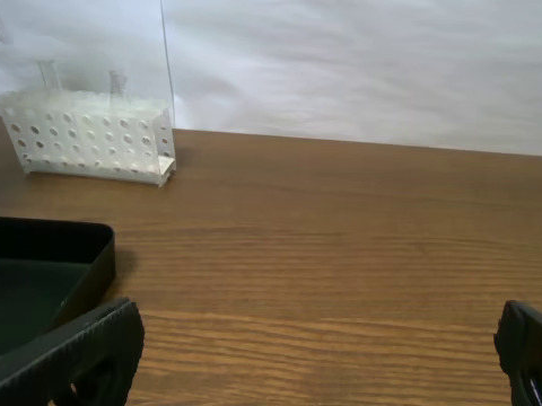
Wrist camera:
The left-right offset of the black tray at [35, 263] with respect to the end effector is 10.3 inches left.
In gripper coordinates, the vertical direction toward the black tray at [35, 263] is down.
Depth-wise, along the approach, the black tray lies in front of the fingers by 7.6 inches.
